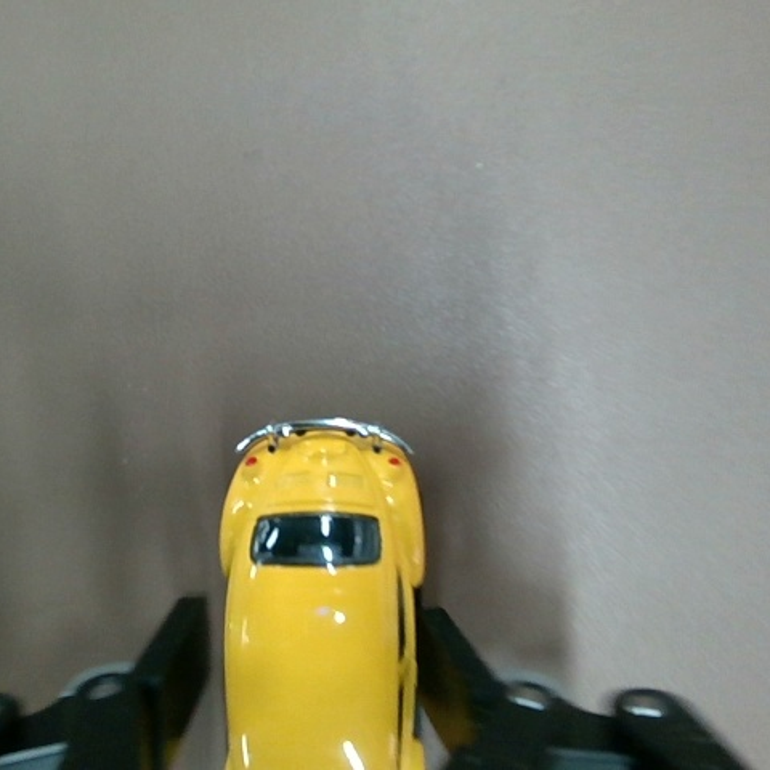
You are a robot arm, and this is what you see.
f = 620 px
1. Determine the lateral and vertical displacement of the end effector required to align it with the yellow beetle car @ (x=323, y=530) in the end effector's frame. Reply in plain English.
Adjust 5 mm to the right and 37 mm up.
